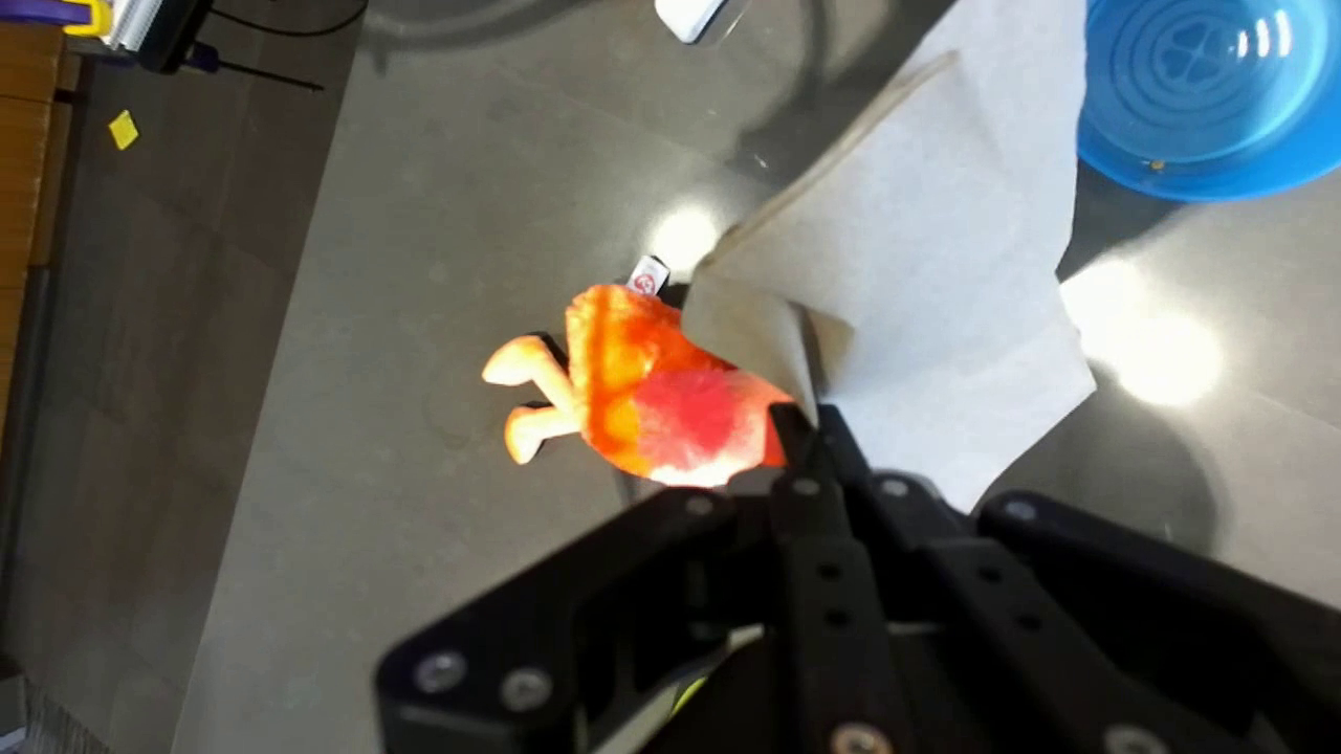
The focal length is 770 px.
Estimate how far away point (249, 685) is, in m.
0.56
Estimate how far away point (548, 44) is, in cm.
40.7
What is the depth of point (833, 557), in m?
0.10
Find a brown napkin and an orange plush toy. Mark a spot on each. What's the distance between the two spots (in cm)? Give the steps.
Brown napkin: pixel (927, 261), depth ≈ 14.9 cm
Orange plush toy: pixel (617, 366), depth ≈ 33.6 cm
Difference in the image plane ≈ 7.5 cm
Depth difference = 33.6 - 14.9 = 18.7 cm
Total distance = √(difference in the image plane² + depth difference²) = √(7.5² + 18.7²) = 20.1 cm
